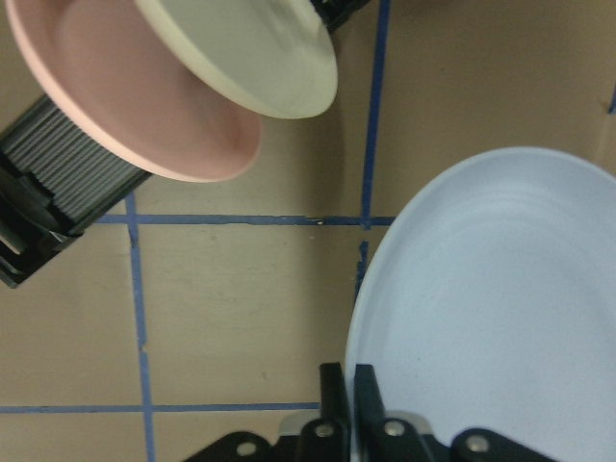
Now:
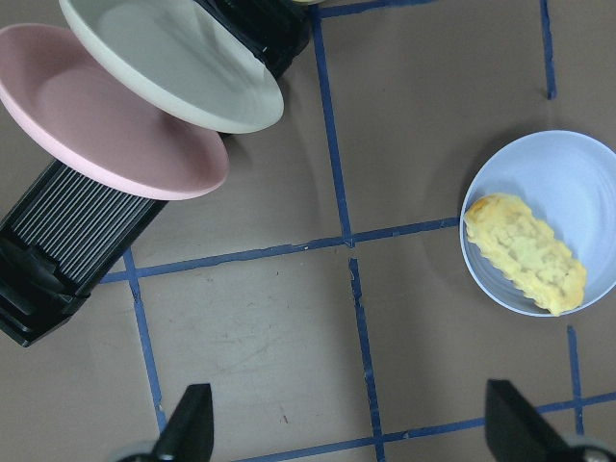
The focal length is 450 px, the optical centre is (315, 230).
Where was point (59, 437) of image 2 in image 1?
[36, 362]
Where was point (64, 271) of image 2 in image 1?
[57, 205]
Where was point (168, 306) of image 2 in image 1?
[166, 257]
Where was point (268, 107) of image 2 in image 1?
[317, 76]
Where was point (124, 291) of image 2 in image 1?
[122, 234]
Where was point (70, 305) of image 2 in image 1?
[62, 243]
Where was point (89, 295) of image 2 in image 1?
[82, 233]
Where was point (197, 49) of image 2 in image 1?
out of view
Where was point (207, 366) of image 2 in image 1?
[197, 318]
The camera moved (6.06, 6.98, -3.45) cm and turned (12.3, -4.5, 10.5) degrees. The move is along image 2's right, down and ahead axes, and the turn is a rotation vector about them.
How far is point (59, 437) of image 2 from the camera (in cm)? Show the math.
Match in image 1: (36, 362)
Lens distortion: small
With the camera's turn undone = (36, 362) rotated by (-12.3, 4.5, -10.5) degrees = (96, 517)
Shift in y = 517 − 437 = 80 px
Pixels from centre = 517 − 230 = 287 px
Depth = (focal length × move down − pixels from centre × move ahead) / shift = (450 × 6.98 − 287 × (-3.45)) / 80 = (3141 − (-990.15)) / 80 = 4131.15 / 80 = 51.6 cm
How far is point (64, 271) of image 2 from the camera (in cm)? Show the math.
Match in image 1: (57, 205)
Lens distortion: small
With the camera's turn undone = (57, 205) rotated by (-12.3, 4.5, -10.5) degrees = (105, 345)
Shift in y = 345 − 271 = 74 px
Pixels from centre = 345 − 230 = 115 px
Depth = (focal length × move down − pixels from centre × move ahead) / shift = (450 × 6.98 − 115 × (-3.45)) / 74 = (3141 − (-396.75)) / 74 = 3537.75 / 74 = 47.8 cm
